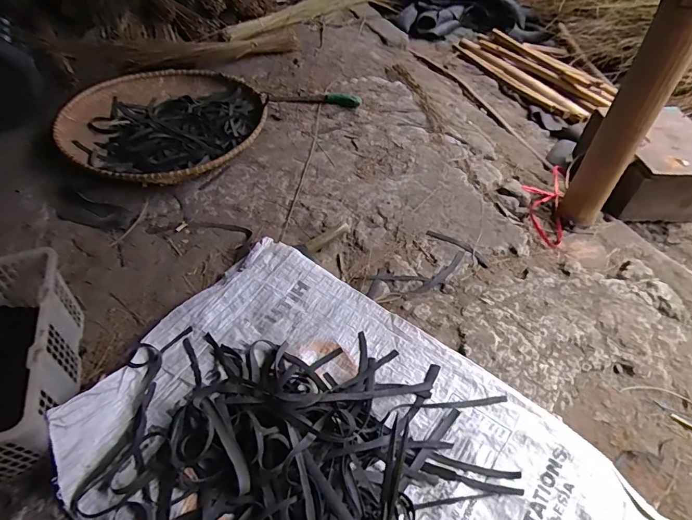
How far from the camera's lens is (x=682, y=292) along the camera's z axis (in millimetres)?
839

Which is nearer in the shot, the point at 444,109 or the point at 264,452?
the point at 264,452

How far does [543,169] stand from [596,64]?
815mm

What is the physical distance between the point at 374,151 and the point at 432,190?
217mm

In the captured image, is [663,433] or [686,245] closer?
[663,433]

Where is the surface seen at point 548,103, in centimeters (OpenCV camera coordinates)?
(69.4, -53.4, 141.6)

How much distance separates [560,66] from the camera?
149.5 centimetres

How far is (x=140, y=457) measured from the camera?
618 mm

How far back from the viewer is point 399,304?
806mm

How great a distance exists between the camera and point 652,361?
738mm

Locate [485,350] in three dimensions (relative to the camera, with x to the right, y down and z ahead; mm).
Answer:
(245, 160, 727)

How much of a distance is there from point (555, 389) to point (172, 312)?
2.260 ft

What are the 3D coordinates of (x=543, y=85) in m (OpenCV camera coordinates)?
(0.721, -0.637, 1.509)

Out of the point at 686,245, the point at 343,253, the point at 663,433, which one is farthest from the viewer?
the point at 686,245

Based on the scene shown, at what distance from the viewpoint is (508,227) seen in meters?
0.919

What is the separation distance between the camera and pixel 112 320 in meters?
0.776

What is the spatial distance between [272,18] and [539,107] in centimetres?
107.3

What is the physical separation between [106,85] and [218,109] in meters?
0.331

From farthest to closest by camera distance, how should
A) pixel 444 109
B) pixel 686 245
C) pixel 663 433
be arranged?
pixel 444 109 > pixel 686 245 > pixel 663 433

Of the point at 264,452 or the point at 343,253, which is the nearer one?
the point at 264,452

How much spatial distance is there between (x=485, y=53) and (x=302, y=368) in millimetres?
1507

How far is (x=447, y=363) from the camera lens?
712mm

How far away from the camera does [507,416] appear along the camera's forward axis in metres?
0.660
